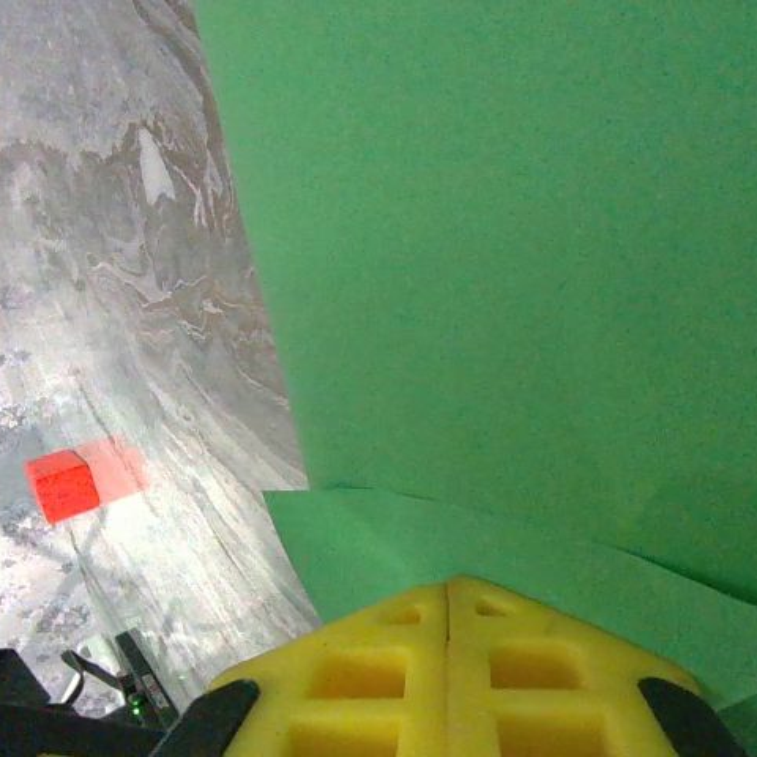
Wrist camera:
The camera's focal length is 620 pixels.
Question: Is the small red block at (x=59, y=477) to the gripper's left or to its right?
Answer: Left.

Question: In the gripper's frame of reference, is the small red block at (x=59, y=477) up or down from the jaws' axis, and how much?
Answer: 14.4 cm down.

